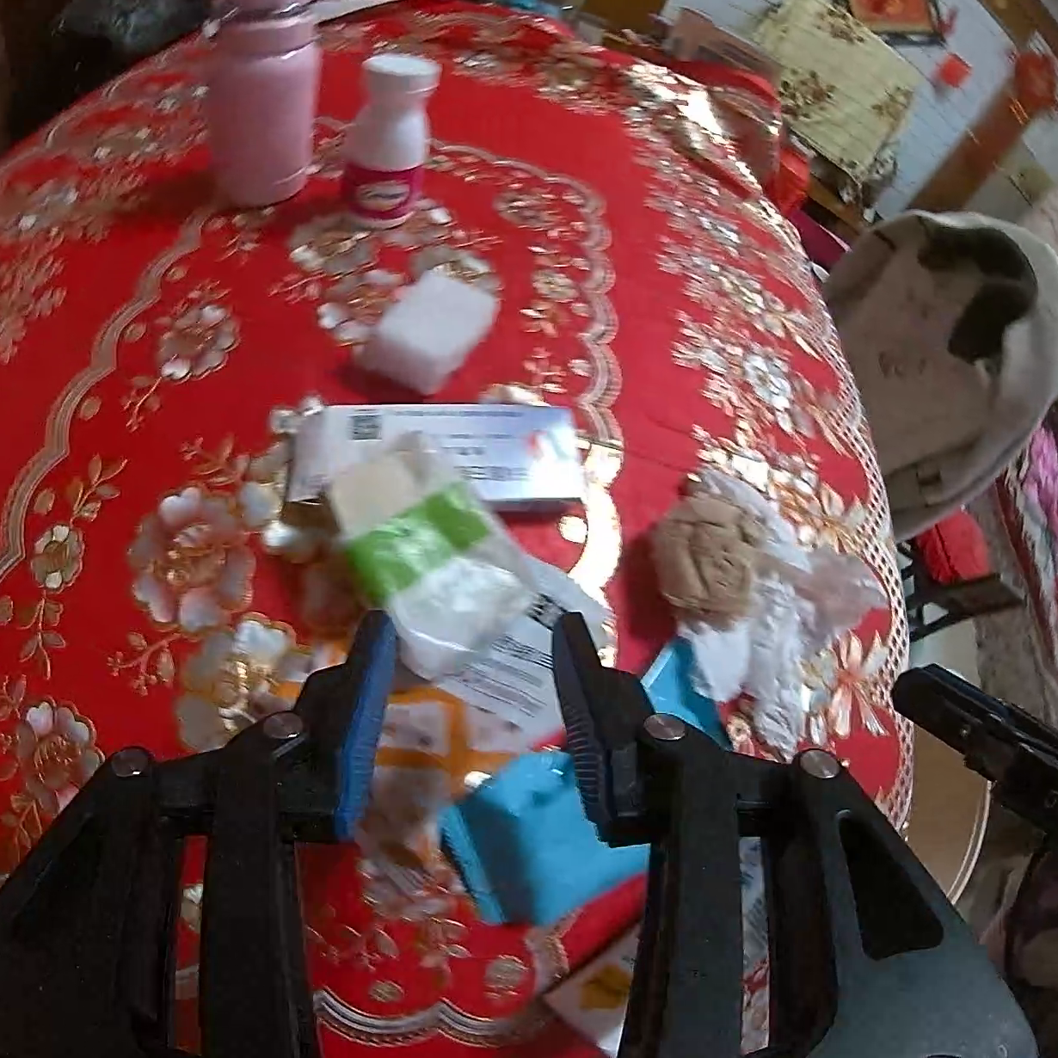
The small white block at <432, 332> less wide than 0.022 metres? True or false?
false

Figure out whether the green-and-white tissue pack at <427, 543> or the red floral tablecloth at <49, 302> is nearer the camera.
The green-and-white tissue pack, by the look of it.

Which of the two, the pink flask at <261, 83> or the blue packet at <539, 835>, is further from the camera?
The pink flask is more distant.

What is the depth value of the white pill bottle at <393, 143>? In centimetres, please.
It's roughly 25 centimetres from the lens.

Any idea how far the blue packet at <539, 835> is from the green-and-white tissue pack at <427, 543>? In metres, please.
It's about 0.11 metres.

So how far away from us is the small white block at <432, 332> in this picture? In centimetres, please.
Depth: 23 centimetres.

